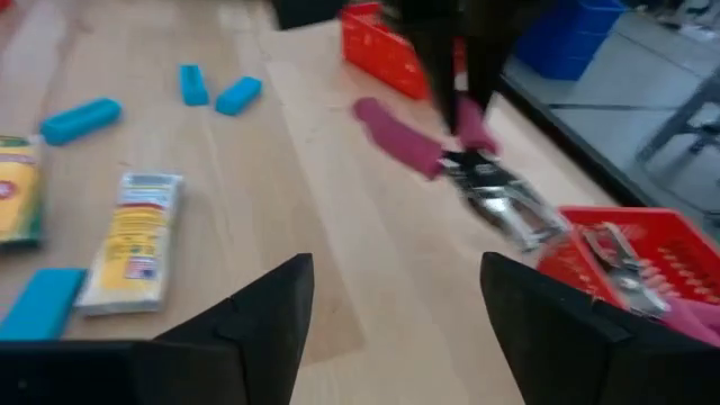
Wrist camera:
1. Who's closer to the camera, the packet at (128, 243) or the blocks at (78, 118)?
packet
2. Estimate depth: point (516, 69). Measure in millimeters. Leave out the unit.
2945
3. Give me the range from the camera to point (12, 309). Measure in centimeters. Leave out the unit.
17.4
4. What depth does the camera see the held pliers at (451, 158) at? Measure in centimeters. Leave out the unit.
18.2
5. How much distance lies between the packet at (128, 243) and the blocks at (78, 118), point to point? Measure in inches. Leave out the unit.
5.7
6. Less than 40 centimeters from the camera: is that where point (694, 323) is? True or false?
true
